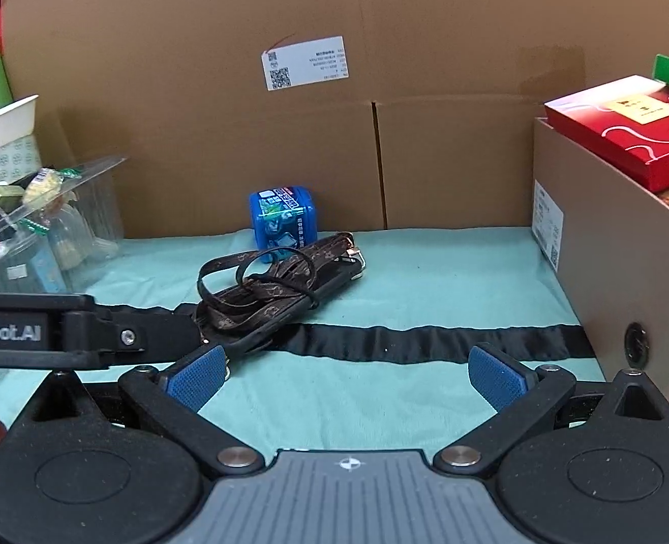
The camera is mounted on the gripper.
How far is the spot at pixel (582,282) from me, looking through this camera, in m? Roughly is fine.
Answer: It's about 0.22 meters away.
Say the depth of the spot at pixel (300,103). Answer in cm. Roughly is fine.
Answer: 33 centimeters, roughly.
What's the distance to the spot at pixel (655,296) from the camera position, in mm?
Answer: Roughly 129 millimeters.
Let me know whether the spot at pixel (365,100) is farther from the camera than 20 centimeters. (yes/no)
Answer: Yes.
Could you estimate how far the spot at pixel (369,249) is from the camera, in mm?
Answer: Roughly 359 millimeters from the viewpoint.
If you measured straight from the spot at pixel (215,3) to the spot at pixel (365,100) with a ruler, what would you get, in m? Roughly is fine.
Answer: Just about 0.18 meters.
